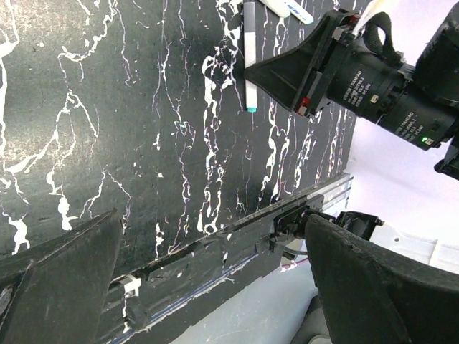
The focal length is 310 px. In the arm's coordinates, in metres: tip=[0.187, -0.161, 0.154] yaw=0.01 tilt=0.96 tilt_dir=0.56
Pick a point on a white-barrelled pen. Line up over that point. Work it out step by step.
White-barrelled pen: at (251, 46)
Where the gripper would land: (67, 149)
Gap right in the image ≈ 0.231 m
Gap up in the image ≈ 0.064 m
Image right, in the arm's axes = (cos(yaw), sin(yaw)) = (cos(0.01), sin(0.01)) = (1.000, 0.010)
Image up, in the arm's axes = (-sin(yaw), cos(yaw)) = (-0.010, 1.000)
Move = gap right × image right + gap up × image up = 0.231 × (1.000, 0.010) + 0.064 × (-0.010, 1.000) = (0.230, 0.066) m
Target = tip + move = (0.187, -0.161) + (0.230, 0.066) = (0.417, -0.095) m
Distance to move = √(0.230² + 0.066²) = 0.239 m
Lined up before moving (within 0.02 m)? 0.239 ≥ 0.02, so no
